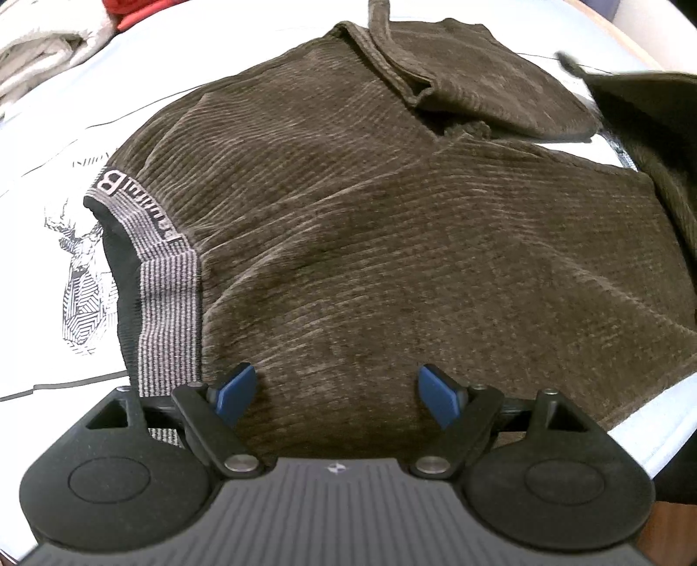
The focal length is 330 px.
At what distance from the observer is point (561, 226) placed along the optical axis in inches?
8.86

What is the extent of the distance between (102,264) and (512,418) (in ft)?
0.970

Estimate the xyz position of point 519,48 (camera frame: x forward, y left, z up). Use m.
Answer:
(0.369, -0.294, 0.397)

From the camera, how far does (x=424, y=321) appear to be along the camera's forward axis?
0.638 feet

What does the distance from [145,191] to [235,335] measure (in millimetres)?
155

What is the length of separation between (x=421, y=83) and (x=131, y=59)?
531mm

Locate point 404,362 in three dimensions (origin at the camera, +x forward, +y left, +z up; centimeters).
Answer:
(18.5, -3.7, -4.2)

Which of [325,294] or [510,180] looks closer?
[325,294]

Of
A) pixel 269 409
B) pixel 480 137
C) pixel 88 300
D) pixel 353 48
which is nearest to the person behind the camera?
pixel 269 409

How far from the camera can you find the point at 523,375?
18.0cm

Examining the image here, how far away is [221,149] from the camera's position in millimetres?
238

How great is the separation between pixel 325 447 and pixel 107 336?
176 mm

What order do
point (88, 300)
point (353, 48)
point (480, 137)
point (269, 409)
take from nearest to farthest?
point (269, 409) → point (88, 300) → point (480, 137) → point (353, 48)

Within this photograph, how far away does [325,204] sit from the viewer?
216mm

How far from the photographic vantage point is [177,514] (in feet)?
0.137

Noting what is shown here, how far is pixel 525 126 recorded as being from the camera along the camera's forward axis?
0.847ft

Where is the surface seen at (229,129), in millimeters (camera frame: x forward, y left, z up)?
(251, 97, 140)

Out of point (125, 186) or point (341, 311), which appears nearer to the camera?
point (341, 311)

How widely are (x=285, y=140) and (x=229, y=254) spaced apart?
4.30 inches

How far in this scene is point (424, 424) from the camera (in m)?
0.172

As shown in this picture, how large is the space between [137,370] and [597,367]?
0.989 ft

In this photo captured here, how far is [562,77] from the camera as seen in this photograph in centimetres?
34.1
